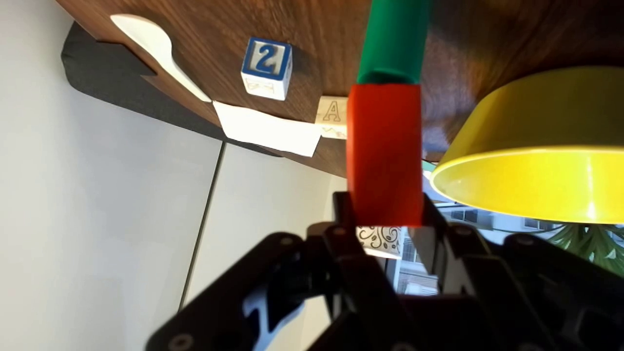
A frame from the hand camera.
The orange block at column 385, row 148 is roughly 3.0 centimeters across.
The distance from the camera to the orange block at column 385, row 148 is 14.7 centimeters.
